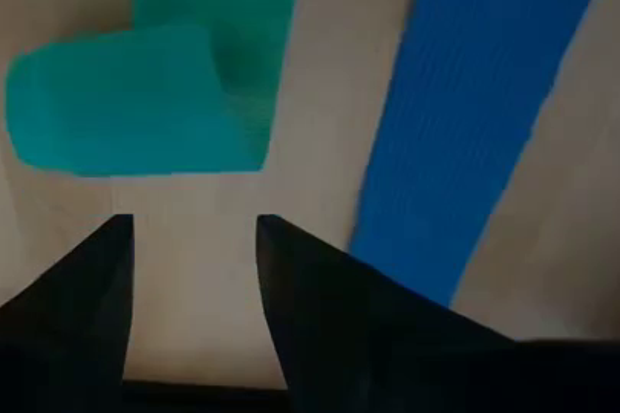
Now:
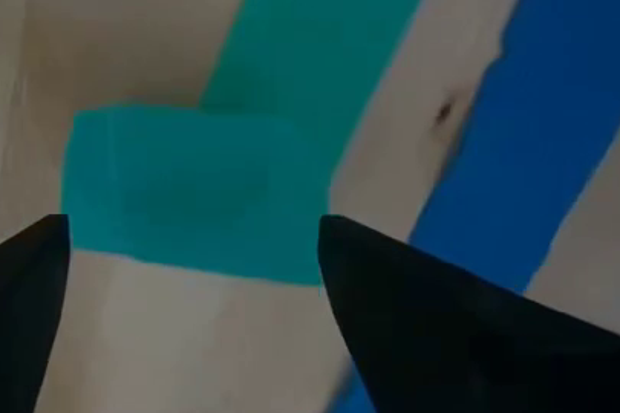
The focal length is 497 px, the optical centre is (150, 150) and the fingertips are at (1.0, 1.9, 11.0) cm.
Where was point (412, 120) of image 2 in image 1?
out of view
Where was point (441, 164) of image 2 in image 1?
[407, 4]
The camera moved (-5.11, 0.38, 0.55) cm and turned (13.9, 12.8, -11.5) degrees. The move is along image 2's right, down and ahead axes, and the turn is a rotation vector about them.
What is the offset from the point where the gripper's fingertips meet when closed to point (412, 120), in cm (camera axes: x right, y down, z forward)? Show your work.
In image 1: out of view, so can't triangulate
Depth ≈ 16.0 cm
Right of the camera = (x - centre x) * depth / focal length = (412 - 150) * 16.0 / 497 = 8.4 cm
Down from the camera = (y - centre y) * depth / focal length = (120 - 150) * 16.0 / 497 = -1.0 cm
Offset = (right, down, depth) - fingertips = (8.4, -1.0, 16.0) - (1.0, 1.9, 11.0) = (7.4, -2.9, 5.0) cm
If I closed now, would that point be between the fingertips? no
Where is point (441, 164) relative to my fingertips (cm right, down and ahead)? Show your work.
In image 1: (407, 4)
Lens distortion: small
With the camera's turn undone = (407, 4) rotated by (-13.9, -12.8, 11.5) degrees = (284, 172)
Parallax in x = 284 - 441 = -157 px
Pixels from centre = 284 - 150 = 134 px
Depth = (focal length * move right - pixels from centre * move ahead) / parallax = (497 * (-5.11) - 134 * 0.55) / (-157) = (-2539.67 - 73.7) / (-157) = -2613.37 / (-157) = 16.6 cm
Right of the camera = (x - centre x) * depth / focal length = (441 - 150) * 16.6 / 497 = 9.7 cm
Down from the camera = (y - centre y) * depth / focal length = (164 - 150) * 16.6 / 497 = 0.5 cm
Offset = (right, down, depth) - fingertips = (9.7, 0.5, 16.6) - (1.0, 1.9, 11.0) = (8.7, -1.4, 5.6) cm
If I closed now, would that point be between the fingertips? no
